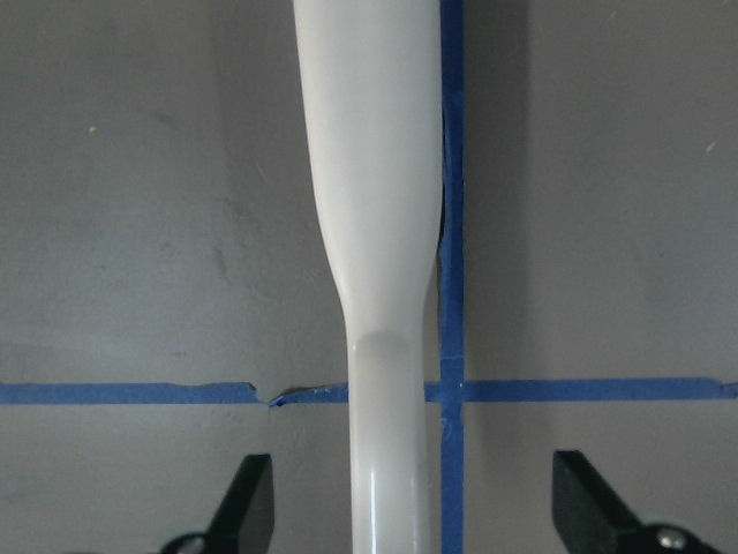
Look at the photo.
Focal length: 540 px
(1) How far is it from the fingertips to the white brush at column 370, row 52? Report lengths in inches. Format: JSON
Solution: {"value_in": 4.7}
